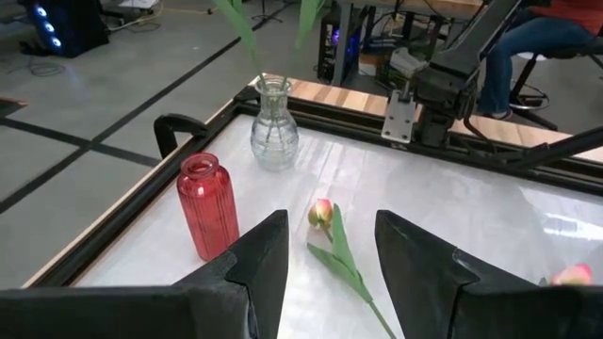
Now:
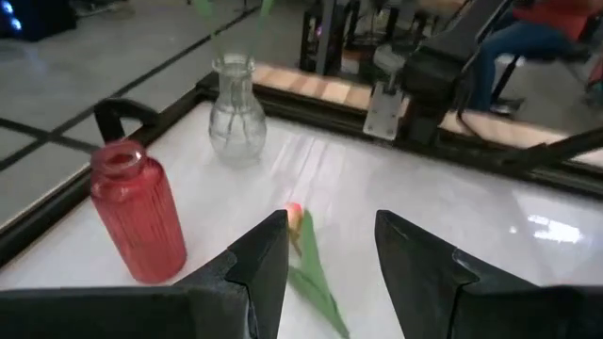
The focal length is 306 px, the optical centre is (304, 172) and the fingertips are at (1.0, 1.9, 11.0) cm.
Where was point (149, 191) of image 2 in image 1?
[218, 191]
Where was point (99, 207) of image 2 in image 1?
[183, 202]
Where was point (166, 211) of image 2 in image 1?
[228, 206]
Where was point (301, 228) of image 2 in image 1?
[332, 219]
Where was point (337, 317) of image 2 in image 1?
[363, 288]
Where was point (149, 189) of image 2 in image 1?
[218, 189]
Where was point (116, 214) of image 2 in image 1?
[195, 207]
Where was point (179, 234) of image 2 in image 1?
[236, 224]
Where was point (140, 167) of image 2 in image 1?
[213, 172]
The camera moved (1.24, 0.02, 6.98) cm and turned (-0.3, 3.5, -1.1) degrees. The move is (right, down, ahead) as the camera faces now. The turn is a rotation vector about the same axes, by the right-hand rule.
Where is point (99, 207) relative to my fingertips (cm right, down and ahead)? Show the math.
In image 1: (183, 202)
Lens distortion: small
Corrected for the turn = (183, 202) rotated by (0.3, -3.5, 1.1) degrees = (160, 199)
Parallax in x = 160 - 99 = 61 px
Pixels from centre = 160 - 304 = -144 px
Depth = (focal length × move right - pixels from centre × move ahead) / parallax = (306 × 1.24 - (-144) × 6.98) / 61 = (379.44 - (-1005.12)) / 61 = 1384.56 / 61 = 22.7 cm
Right of the camera ≈ -15.4 cm
Down from the camera ≈ 2.7 cm
Offset = (right, down, depth) - fingertips = (-15.4, 2.7, 22.7) - (1.0, 1.9, 11.0) = (-16.4, 0.8, 11.7) cm
Is that point where the fingertips would close? no
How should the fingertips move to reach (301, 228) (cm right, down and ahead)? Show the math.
In image 1: (332, 219)
Lens distortion: small
Corrected for the turn = (332, 219) rotated by (0.3, -3.5, 1.1) degrees = (312, 218)
Parallax in x = 312 - 301 = 11 px
Pixels from centre = 312 - 304 = 8 px
Depth = (focal length × move right - pixels from centre × move ahead) / parallax = (306 × 1.24 - 8 × 6.98) / 11 = (379.44 - 55.84) / 11 = 323.6 / 11 = 29.4 cm
Right of the camera = (x - centre x) × depth / focal length = (301 - 304) × 29.4 / 306 = -0.3 cm
Down from the camera = (y - centre y) × depth / focal length = (228 - 172) × 29.4 / 306 = 5.4 cm
Offset = (right, down, depth) - fingertips = (-0.3, 5.4, 29.4) - (1.0, 1.9, 11.0) = (-1.3, 3.5, 18.4) cm
Is that point where the fingertips would close? no
